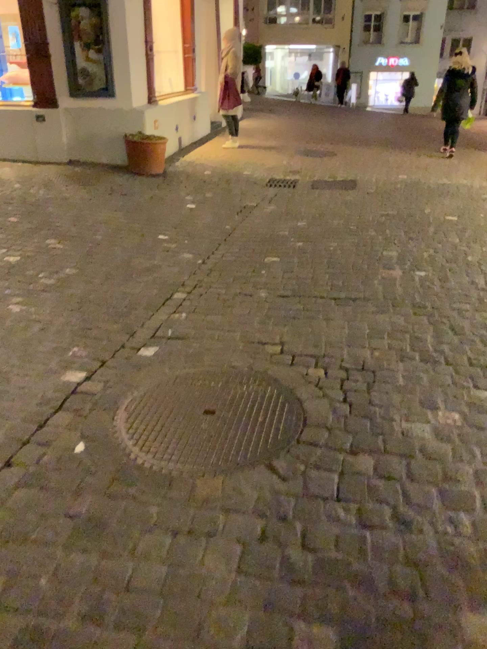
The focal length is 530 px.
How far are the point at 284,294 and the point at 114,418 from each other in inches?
57.6

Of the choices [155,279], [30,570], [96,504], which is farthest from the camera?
[155,279]

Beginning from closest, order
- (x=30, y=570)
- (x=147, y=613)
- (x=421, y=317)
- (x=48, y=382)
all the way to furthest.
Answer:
(x=147, y=613), (x=30, y=570), (x=48, y=382), (x=421, y=317)

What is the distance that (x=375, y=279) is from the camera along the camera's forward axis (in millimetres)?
3441

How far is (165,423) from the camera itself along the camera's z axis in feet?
6.69

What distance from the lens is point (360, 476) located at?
1771 mm

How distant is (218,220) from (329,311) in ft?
6.75

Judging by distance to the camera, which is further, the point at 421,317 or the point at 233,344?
the point at 421,317

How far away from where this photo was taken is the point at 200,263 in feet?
12.2

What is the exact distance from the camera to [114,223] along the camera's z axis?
457cm

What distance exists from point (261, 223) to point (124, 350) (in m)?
2.40

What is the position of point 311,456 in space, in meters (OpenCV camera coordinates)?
(0.24, 0.48, 1.86)

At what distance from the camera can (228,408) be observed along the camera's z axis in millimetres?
2129

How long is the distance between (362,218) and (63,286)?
2.79 meters

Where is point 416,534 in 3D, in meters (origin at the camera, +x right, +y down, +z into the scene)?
(0.50, 0.63, 1.54)

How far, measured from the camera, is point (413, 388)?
226 centimetres

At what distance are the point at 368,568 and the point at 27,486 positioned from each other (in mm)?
1085

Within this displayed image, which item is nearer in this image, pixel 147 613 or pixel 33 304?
pixel 147 613

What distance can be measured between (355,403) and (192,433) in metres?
0.67

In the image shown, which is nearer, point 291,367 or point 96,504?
point 96,504

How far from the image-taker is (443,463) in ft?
5.95

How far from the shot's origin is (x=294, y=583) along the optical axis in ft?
4.59

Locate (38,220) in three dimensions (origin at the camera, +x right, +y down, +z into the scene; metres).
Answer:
(-1.72, -0.82, 4.51)
